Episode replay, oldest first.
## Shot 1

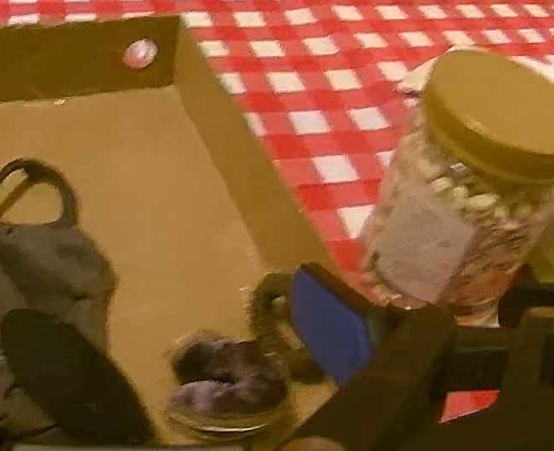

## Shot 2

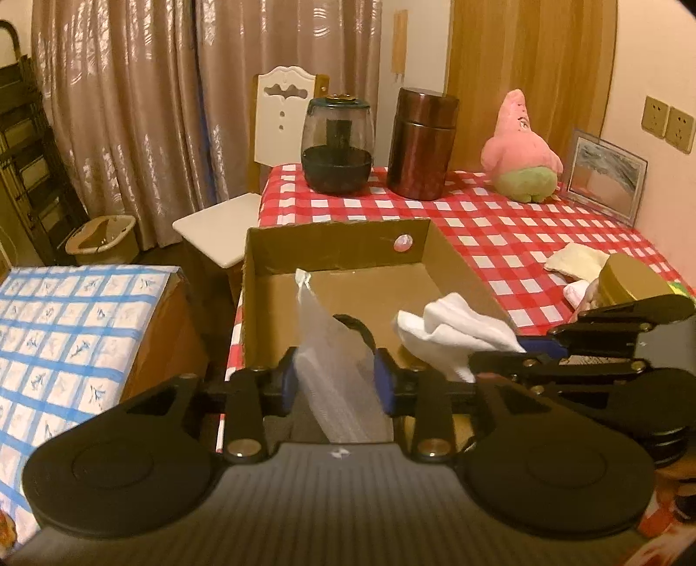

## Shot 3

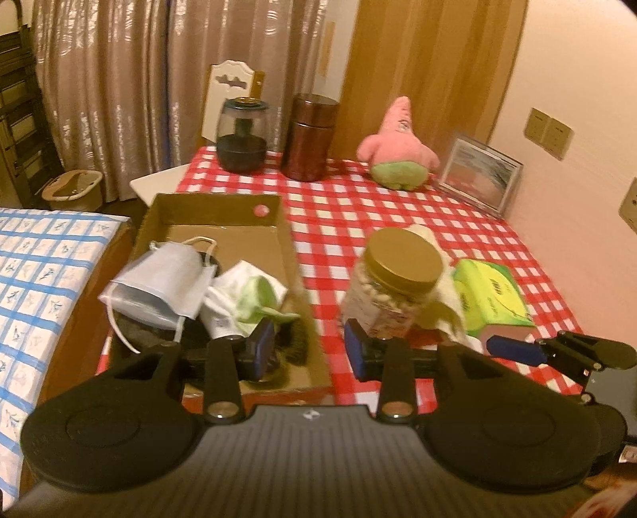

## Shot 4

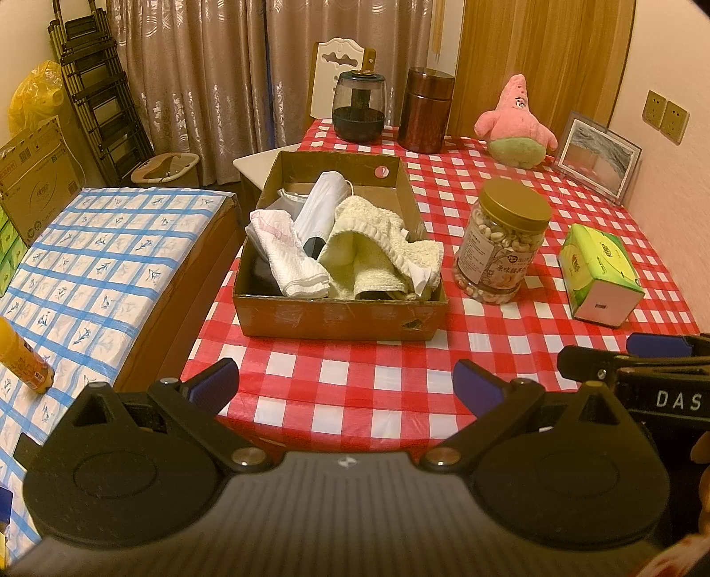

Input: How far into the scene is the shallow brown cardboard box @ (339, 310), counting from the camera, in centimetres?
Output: 32.1 centimeters
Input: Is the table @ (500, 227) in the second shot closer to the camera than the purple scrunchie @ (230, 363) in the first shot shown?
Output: no
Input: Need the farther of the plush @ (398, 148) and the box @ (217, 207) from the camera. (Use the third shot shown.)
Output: the plush
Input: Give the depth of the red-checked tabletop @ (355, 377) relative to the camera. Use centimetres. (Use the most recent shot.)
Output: 32.7 centimeters
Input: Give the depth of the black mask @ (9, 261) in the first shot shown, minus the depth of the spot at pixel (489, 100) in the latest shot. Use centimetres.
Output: -42.1 centimeters
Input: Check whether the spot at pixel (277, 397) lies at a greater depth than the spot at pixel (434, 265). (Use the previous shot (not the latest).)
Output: no
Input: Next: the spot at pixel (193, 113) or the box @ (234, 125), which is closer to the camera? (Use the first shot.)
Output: the box @ (234, 125)
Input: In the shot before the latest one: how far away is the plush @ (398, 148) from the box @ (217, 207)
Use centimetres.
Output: 44.6 centimeters
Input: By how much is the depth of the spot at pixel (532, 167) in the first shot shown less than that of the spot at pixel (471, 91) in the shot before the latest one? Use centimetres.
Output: 40.1 centimeters
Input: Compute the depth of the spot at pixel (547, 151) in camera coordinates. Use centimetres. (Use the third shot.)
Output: 55.5 centimeters
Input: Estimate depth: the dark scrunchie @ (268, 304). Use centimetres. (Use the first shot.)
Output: 34.1 centimeters
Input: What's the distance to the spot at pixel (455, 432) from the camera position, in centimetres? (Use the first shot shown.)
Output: 7.0 centimeters
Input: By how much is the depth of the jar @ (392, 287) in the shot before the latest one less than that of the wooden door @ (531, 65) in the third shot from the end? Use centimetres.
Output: 23.4 centimeters
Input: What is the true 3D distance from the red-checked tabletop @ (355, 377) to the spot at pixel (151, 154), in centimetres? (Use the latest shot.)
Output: 227.5 centimeters
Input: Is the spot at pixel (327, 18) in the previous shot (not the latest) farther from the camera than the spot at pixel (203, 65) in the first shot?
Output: yes
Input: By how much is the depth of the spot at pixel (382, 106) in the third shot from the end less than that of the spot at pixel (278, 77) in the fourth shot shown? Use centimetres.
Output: 27.6 centimeters
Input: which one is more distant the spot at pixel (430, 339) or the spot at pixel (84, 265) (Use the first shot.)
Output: the spot at pixel (84, 265)
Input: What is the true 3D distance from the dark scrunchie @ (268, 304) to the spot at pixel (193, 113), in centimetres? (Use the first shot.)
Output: 18.4 centimeters
